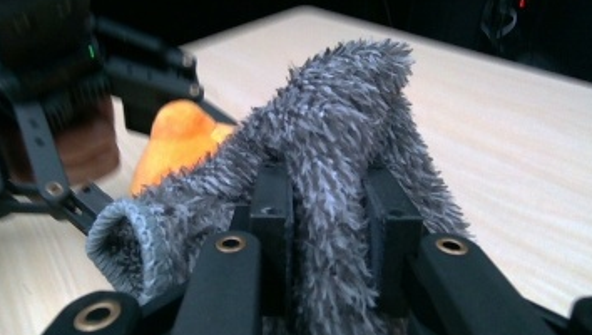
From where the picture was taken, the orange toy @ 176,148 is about 14.9 cm away.
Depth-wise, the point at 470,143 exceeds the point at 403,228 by 28.9 cm.
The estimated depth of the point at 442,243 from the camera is 7.0 cm.
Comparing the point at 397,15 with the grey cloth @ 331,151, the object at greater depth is the point at 397,15.
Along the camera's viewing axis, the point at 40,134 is 14.8 cm out.
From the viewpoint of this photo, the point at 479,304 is 5.4 cm away.
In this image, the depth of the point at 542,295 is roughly 23.6 cm.
